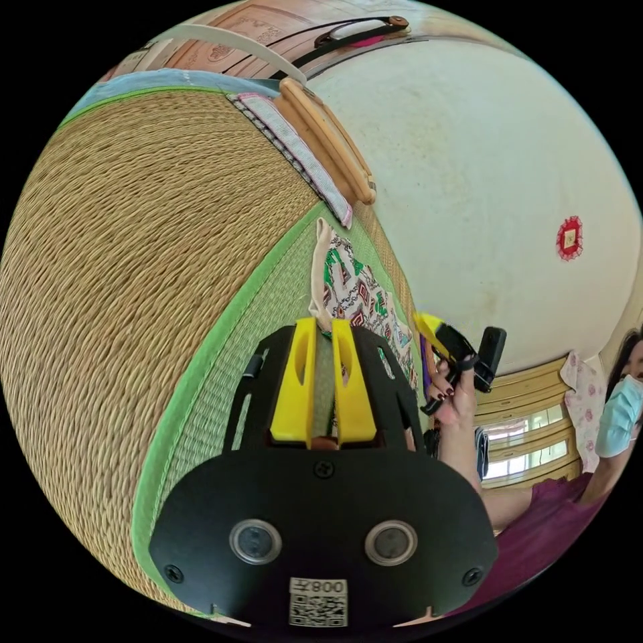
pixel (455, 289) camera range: 1090 mm
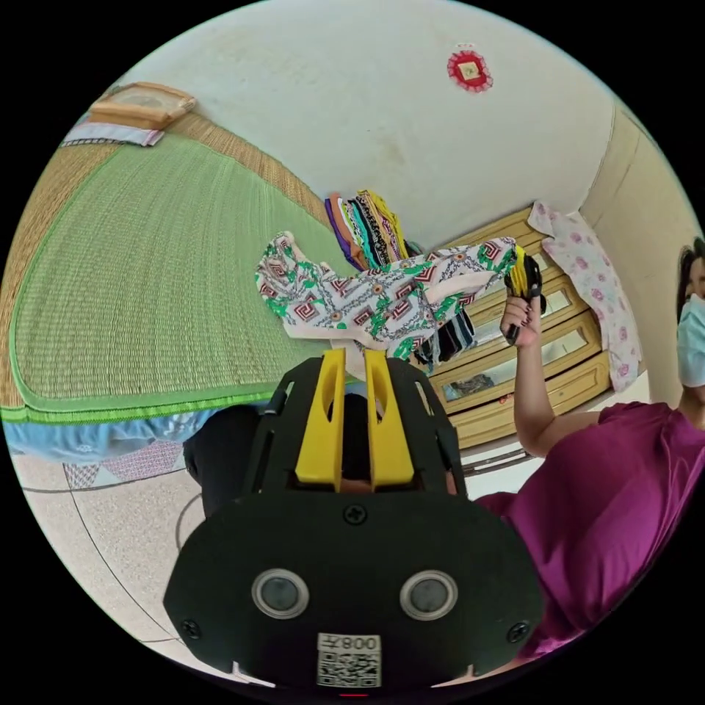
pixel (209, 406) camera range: 286 mm
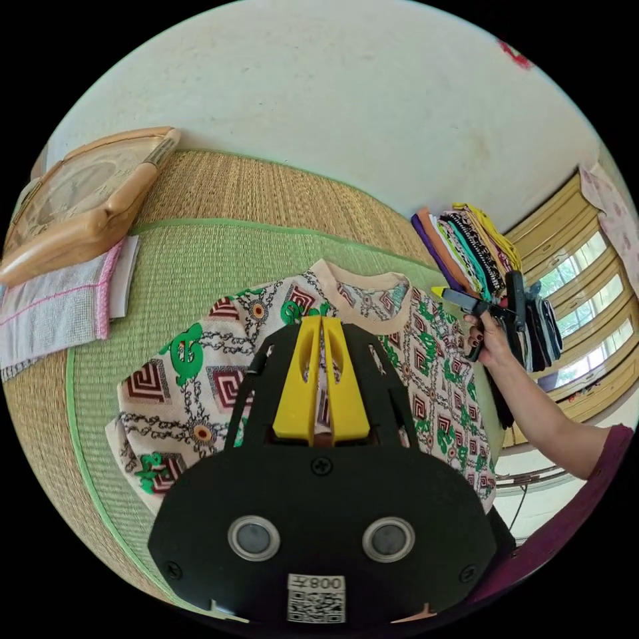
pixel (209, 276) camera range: 246 mm
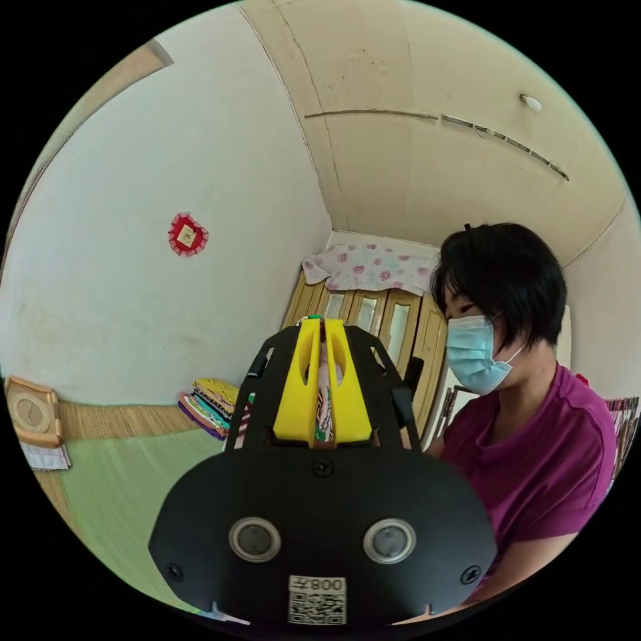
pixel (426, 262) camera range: 2322 mm
